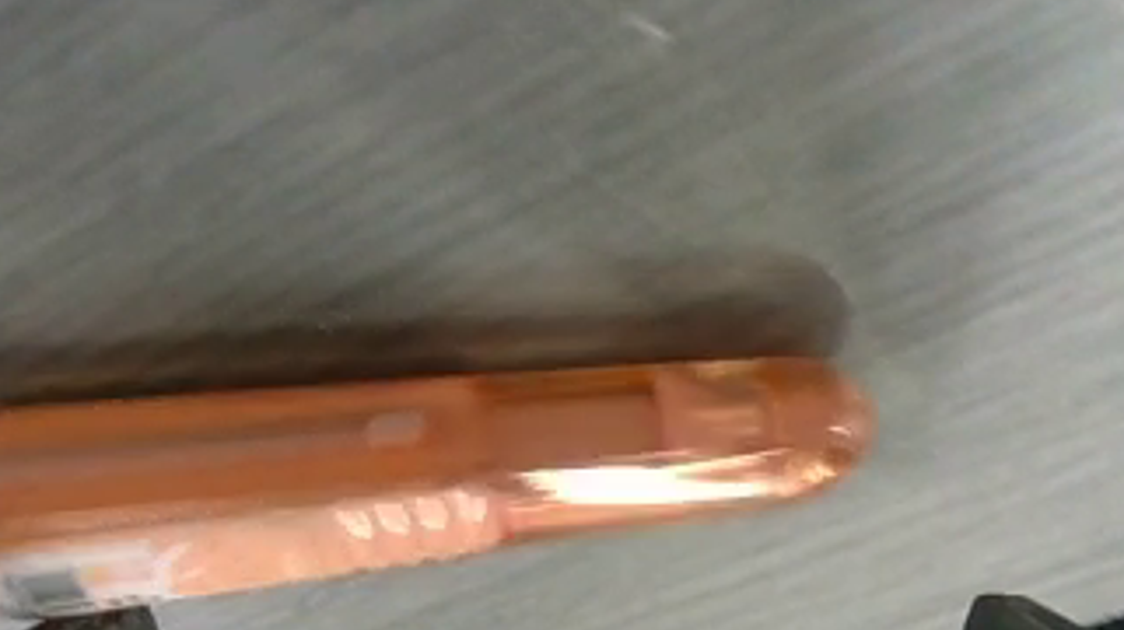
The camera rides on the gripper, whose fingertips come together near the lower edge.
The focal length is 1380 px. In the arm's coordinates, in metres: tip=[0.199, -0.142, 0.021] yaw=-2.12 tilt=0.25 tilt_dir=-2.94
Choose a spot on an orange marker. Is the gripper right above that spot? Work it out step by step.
Orange marker: pixel (152, 498)
Where the gripper would land: (554, 510)
Error right in the image ≈ -0.035 m
Error up in the image ≈ 0.036 m
Image right, in the arm's axes = (cos(yaw), sin(yaw)) = (cos(-2.12), sin(-2.12)) = (-0.522, -0.853)
Image up, in the arm's axes = (-sin(yaw), cos(yaw)) = (0.853, -0.522)
Move = error right * image right + error up * image up = -0.035 * (-0.522, -0.853) + 0.036 * (0.853, -0.522) = (0.049, 0.011) m
Target = tip + move = (0.199, -0.142) + (0.049, 0.011) = (0.248, -0.131) m
Distance to move = sqrt(0.049^2 + 0.011^2) = 0.050 m
Lined up (within 0.02 m)? 0.050 >= 0.02, so no
